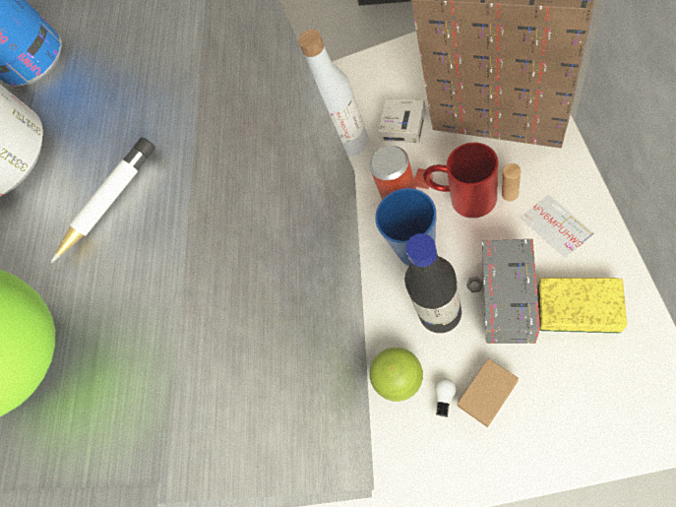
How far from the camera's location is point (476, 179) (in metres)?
0.80

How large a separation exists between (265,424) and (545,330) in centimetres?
45.9

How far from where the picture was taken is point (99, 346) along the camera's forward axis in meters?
0.28

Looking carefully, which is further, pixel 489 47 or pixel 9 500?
pixel 489 47

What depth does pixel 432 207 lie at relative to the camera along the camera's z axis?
68.5 centimetres

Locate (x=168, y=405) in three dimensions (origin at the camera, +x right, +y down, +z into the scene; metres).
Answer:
(-0.083, 0.075, 0.258)

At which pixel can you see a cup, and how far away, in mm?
(405,219), 757 mm

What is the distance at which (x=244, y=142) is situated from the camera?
0.40 metres

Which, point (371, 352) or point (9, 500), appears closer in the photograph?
point (9, 500)

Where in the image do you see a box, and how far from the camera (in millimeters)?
(401, 120), 849 millimeters

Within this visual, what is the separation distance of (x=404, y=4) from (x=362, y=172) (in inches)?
51.07

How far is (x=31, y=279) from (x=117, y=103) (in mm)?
126

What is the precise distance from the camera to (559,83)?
0.67m

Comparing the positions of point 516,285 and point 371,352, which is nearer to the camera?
point 516,285

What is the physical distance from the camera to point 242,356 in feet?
1.13

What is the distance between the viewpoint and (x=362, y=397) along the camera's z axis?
0.68 metres

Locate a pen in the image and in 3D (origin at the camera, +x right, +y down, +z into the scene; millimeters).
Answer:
(105, 194), at (-136, -35, 311)

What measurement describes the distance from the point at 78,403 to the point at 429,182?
1.960 ft

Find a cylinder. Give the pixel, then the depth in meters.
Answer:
(511,182), 0.730 meters

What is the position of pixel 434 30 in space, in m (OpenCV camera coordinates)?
(0.120, -0.277, 0.662)

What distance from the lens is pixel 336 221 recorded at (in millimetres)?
676
